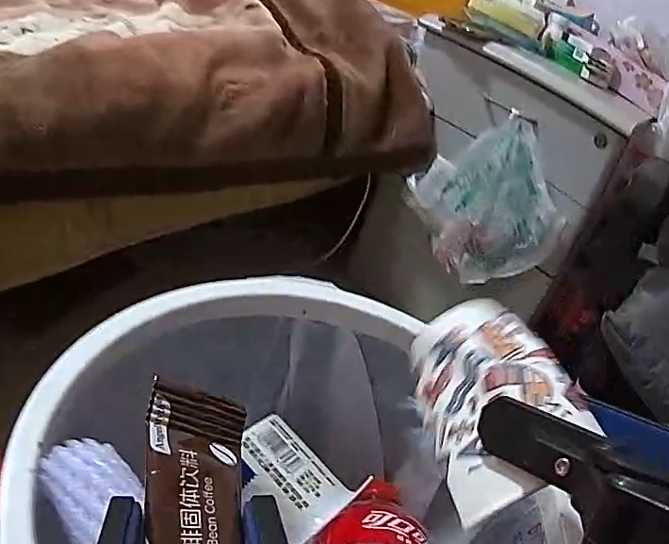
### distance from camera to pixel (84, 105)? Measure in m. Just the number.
0.574

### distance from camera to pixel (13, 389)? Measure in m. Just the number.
0.690

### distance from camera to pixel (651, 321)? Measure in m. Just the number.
0.529

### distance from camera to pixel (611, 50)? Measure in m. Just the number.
0.980

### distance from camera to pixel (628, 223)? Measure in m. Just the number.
0.592

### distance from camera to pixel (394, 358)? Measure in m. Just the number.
0.295

